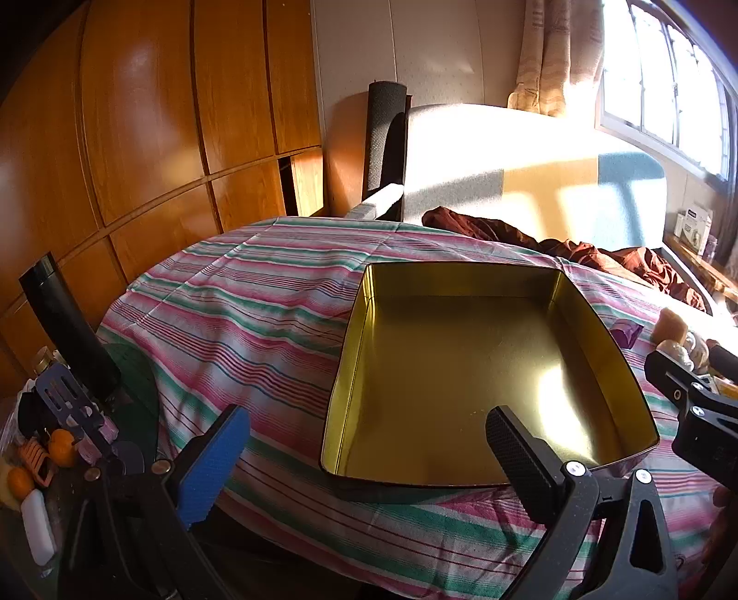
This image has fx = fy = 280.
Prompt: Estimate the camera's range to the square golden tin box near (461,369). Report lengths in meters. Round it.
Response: 0.28 m

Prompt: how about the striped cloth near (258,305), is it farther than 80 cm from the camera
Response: no

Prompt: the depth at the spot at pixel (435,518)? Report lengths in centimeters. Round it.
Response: 17 cm

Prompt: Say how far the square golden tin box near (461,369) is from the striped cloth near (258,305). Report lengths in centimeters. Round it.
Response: 30 cm

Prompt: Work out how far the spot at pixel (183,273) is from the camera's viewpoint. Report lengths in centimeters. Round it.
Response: 52 cm

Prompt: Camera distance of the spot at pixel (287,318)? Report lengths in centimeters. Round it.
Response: 37 cm

